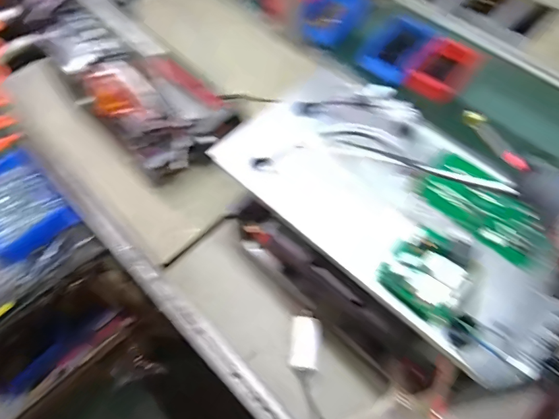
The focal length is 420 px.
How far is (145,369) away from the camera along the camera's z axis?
1389 mm

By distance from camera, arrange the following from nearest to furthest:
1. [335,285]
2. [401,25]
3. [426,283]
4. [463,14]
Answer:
[426,283], [335,285], [401,25], [463,14]

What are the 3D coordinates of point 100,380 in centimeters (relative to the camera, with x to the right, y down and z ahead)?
(-57.6, 55.0, 133.3)

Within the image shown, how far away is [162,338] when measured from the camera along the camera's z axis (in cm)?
141.8

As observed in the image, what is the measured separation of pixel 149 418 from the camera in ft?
4.33

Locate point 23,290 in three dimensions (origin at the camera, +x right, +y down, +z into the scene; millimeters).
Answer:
(-471, 149, 757)

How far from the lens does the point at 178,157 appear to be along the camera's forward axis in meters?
0.83

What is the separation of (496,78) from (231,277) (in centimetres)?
67.1

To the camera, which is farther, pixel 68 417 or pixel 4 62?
pixel 68 417

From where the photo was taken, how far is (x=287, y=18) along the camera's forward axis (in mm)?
1104

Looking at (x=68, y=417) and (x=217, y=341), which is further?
(x=68, y=417)

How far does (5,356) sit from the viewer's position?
1.03 m

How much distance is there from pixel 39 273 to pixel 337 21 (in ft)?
2.91

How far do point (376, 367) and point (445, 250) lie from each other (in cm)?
47.1

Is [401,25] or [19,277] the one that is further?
[401,25]

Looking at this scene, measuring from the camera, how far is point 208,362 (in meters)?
0.74

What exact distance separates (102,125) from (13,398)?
722mm

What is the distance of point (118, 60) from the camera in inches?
32.95

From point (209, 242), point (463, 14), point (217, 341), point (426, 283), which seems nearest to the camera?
point (426, 283)

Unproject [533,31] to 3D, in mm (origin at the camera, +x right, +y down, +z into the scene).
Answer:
(658, -461, 1113)

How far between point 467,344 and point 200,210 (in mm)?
554

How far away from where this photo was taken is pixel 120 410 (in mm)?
1329

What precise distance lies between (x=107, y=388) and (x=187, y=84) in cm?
100.0
